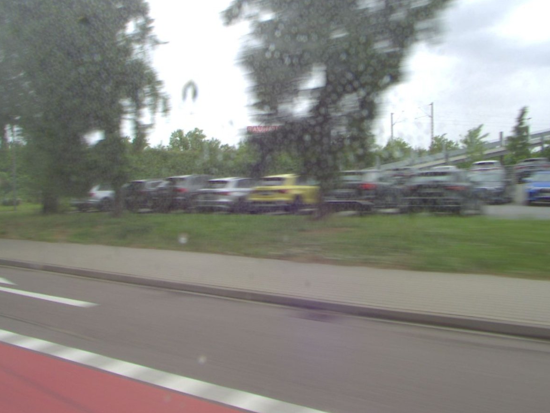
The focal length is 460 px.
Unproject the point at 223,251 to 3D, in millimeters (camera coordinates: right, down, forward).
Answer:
(-1159, 978, 10431)

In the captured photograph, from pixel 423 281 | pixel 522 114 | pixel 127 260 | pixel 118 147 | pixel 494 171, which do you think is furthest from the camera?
pixel 522 114

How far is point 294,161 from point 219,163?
47.2 m

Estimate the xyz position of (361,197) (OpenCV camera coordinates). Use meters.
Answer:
(2.60, -0.27, 13.98)

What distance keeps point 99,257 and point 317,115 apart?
234 inches

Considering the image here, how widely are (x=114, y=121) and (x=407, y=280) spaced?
10687 millimetres

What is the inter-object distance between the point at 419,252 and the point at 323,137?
11.4 feet

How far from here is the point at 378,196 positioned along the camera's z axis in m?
14.8

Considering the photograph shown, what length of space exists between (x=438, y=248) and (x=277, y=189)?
773 cm

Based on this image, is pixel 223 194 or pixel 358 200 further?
pixel 223 194

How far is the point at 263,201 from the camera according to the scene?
52.0 feet

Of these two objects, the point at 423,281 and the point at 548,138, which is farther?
the point at 548,138

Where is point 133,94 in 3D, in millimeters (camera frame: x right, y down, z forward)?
(-4901, -3731, 15909)

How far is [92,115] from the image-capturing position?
13.8 metres

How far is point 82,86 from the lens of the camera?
43.3ft

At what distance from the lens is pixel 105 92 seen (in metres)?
13.9

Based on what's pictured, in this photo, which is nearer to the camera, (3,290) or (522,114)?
(3,290)

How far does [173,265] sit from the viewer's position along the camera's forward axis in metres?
9.23

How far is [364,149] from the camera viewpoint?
426 inches

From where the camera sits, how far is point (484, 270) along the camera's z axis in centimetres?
764

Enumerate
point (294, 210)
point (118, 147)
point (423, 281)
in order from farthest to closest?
point (294, 210), point (118, 147), point (423, 281)

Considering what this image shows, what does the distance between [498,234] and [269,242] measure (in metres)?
4.63

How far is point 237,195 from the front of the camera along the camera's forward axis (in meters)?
17.0
